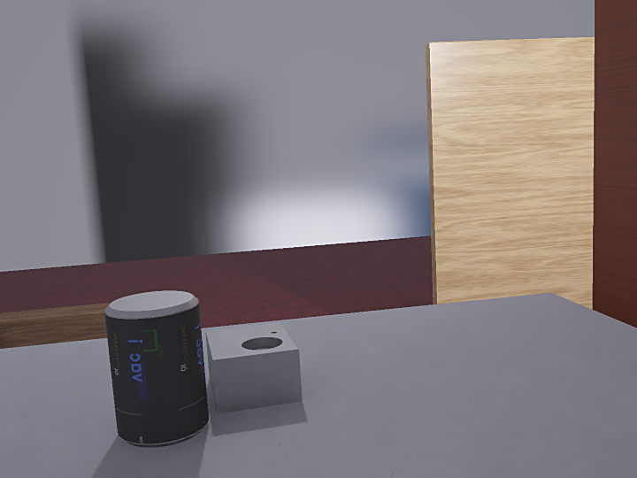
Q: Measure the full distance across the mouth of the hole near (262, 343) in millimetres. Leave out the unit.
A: 38
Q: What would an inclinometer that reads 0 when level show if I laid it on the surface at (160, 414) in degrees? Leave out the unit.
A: 90
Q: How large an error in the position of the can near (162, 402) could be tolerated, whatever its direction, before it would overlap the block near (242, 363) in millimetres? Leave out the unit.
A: 10
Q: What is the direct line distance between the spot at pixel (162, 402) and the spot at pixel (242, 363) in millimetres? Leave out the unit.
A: 86
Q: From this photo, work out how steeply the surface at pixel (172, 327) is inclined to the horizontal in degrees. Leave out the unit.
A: 90
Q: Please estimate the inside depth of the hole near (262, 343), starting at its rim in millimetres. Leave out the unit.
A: 9
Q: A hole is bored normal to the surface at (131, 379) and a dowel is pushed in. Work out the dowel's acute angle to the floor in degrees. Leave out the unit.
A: 0
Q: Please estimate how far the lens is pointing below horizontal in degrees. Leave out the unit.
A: 9
